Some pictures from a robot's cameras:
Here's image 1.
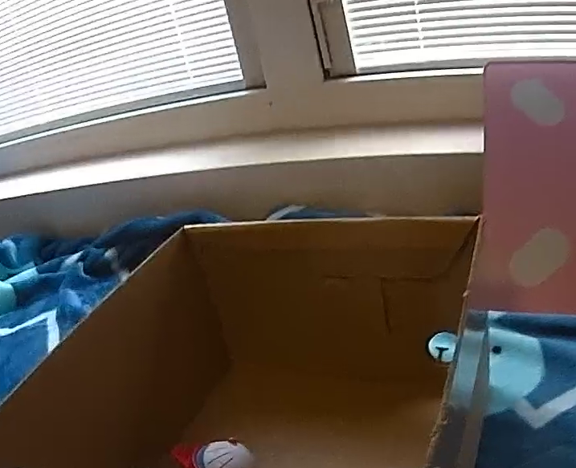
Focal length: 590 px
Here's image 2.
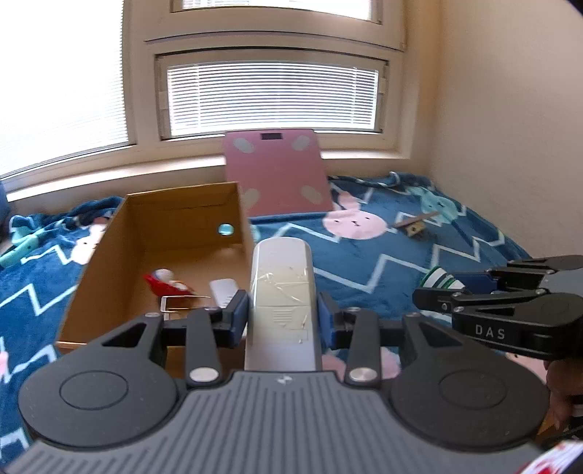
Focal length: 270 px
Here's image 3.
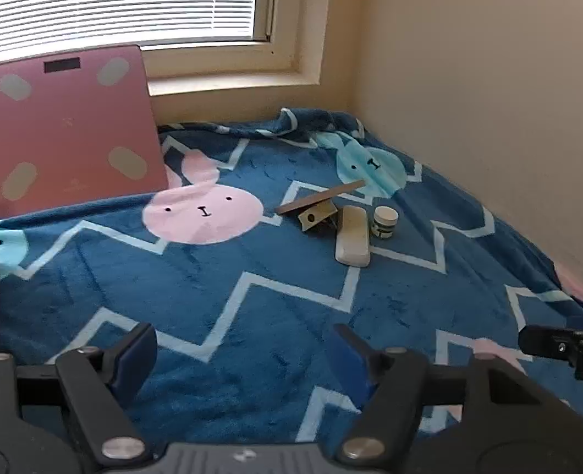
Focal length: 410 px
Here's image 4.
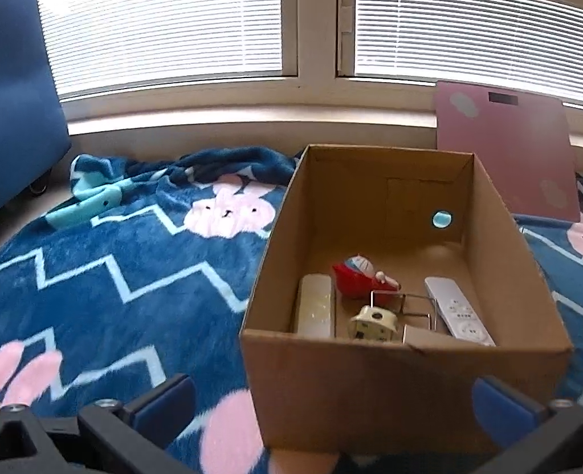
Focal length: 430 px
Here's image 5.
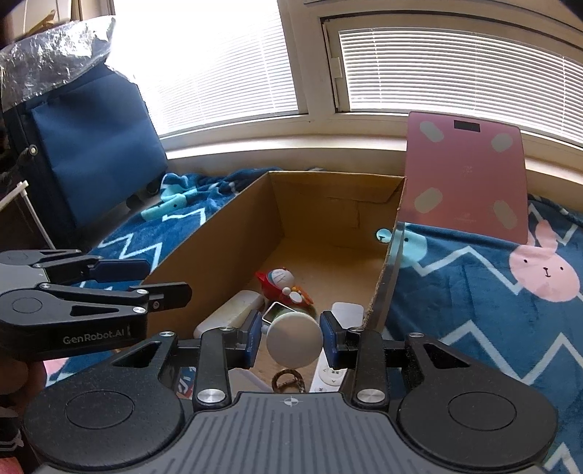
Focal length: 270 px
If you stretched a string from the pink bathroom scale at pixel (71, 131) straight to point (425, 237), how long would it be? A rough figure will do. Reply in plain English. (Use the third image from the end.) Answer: A string stretched from the pink bathroom scale at pixel (71, 131) to point (425, 237) would measure 20 in.
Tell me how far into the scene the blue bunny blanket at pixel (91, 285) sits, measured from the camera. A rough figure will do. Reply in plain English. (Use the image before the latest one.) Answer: Seen from the camera, the blue bunny blanket at pixel (91, 285) lies at a depth of 20 in.
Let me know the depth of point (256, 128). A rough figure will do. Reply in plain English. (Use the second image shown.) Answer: The range from the camera to point (256, 128) is 30 in.
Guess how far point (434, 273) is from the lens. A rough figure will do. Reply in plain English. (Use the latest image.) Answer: The depth of point (434, 273) is 14 in.
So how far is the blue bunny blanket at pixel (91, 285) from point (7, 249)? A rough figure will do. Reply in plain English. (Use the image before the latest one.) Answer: The blue bunny blanket at pixel (91, 285) and point (7, 249) are 9 in apart.
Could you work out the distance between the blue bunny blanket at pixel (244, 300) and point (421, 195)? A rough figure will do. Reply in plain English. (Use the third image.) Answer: Measured in 3D, the distance from the blue bunny blanket at pixel (244, 300) to point (421, 195) is 14 in.
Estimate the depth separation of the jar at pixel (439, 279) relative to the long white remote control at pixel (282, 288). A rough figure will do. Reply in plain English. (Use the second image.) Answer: The depth offset of the jar at pixel (439, 279) relative to the long white remote control at pixel (282, 288) is 2 in.
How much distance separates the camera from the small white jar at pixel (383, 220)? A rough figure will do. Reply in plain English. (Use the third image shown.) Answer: The small white jar at pixel (383, 220) lies at roughly 20 in from the camera.
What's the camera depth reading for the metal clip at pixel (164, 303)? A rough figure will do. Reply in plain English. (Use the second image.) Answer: Measured from the camera, the metal clip at pixel (164, 303) is 14 in away.
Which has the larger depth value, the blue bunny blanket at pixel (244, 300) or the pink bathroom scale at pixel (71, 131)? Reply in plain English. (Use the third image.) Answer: Between the pink bathroom scale at pixel (71, 131) and the blue bunny blanket at pixel (244, 300), the one that lies farther from the camera is the pink bathroom scale.
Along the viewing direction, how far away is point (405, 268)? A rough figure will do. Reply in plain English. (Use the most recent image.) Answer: Point (405, 268) has a depth from the camera of 15 in.
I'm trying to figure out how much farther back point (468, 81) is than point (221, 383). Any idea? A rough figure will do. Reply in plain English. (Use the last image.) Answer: Point (468, 81) is farther from the camera than point (221, 383) by 14 in.
